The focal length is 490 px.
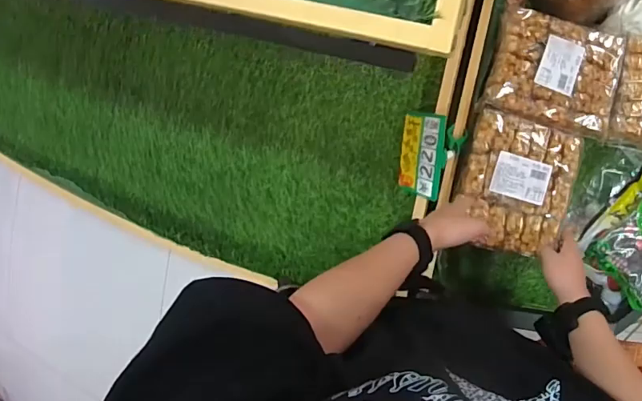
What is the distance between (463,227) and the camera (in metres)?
0.542

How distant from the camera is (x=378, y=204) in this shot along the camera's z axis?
0.752 meters

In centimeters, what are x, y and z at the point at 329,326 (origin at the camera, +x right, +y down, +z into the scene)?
(0.3, 9.8, 37.7)

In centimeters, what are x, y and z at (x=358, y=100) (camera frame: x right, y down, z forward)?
(5.7, -15.3, 74.1)

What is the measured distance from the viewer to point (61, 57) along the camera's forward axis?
2.984ft

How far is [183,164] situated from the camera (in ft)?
2.782

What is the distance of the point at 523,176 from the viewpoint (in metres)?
0.649

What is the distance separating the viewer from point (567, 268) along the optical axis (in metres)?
0.552

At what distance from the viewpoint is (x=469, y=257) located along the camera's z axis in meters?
0.795

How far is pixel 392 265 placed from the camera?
0.459 m

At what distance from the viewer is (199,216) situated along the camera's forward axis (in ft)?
2.782

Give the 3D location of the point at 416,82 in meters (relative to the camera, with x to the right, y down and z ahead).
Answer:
(0.143, -0.178, 0.716)
